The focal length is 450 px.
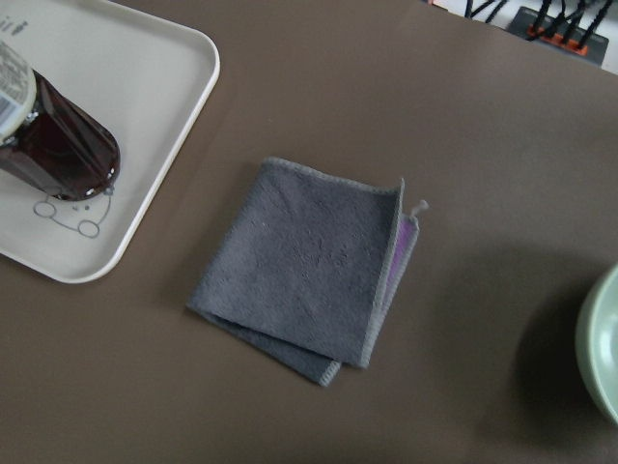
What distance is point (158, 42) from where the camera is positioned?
386 millimetres

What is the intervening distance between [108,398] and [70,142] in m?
0.179

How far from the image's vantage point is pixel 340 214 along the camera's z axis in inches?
13.00

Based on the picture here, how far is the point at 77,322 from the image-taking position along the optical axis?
325 millimetres

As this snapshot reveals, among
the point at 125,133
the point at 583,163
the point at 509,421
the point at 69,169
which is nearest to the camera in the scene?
the point at 509,421

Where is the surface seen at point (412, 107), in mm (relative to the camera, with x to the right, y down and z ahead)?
(82, -98, 356)

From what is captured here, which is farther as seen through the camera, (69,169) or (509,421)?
(69,169)

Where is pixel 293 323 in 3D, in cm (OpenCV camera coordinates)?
(-1.2, 6.4, 31.0)

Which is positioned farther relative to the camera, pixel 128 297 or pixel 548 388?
pixel 128 297

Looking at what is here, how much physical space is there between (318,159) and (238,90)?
93 millimetres

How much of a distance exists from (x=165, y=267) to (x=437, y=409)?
21.5cm

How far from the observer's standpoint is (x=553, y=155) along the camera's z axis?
1.111 feet

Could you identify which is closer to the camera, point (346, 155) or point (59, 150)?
point (59, 150)

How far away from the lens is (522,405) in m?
0.293

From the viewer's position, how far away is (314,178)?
0.338 meters

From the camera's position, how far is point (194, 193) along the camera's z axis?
34.7cm

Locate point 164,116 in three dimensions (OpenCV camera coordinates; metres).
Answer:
(-0.119, -0.093, 0.364)

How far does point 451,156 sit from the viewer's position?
343mm

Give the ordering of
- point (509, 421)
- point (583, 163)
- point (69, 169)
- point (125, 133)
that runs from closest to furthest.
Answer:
point (509, 421)
point (69, 169)
point (583, 163)
point (125, 133)

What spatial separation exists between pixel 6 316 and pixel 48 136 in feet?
0.471

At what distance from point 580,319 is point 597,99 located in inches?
7.23

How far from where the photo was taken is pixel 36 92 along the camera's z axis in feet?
0.883

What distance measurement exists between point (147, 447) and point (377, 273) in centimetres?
19.6
